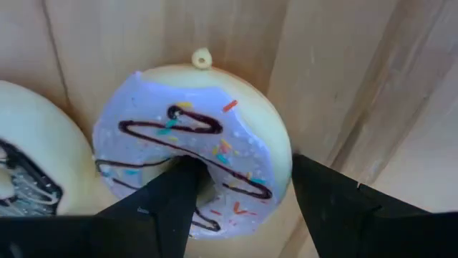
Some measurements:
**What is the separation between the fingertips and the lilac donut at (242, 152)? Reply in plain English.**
Straight-line range from the fingertips to the lilac donut at (242, 152): 3.0 centimeters.

